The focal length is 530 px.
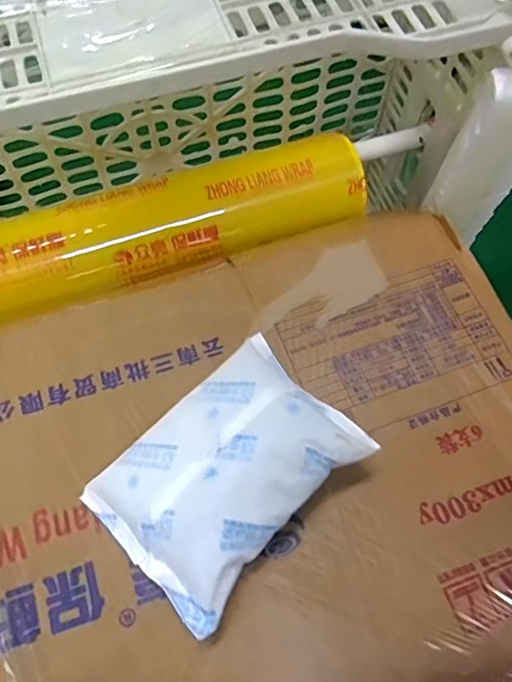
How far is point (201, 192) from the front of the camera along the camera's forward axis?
0.466m

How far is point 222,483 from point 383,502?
12.4 centimetres

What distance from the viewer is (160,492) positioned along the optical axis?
31.6 cm

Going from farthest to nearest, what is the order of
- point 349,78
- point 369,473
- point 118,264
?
point 349,78 → point 118,264 → point 369,473

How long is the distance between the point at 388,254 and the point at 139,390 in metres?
0.237

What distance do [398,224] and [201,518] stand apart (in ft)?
1.022

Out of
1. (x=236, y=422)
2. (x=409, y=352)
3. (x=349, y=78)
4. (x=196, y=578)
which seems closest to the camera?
(x=196, y=578)

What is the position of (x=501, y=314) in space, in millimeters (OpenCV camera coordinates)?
(199, -22, 427)

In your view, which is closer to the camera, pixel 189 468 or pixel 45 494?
pixel 189 468

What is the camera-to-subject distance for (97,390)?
1.293ft

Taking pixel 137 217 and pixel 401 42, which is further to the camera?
pixel 137 217

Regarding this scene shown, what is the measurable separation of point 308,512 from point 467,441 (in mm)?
127

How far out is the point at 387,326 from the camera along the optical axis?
423 millimetres

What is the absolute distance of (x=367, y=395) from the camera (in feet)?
1.301

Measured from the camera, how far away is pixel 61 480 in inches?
14.31

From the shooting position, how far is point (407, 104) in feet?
1.701

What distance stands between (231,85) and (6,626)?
447 millimetres

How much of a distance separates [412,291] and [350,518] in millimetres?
193

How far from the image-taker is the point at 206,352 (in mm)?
410

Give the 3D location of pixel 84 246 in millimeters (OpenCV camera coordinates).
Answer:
(-146, -80, 447)

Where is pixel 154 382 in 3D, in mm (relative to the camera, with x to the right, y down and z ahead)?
(-76, 32, 397)

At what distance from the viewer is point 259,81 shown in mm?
478

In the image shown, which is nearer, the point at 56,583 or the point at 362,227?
the point at 56,583
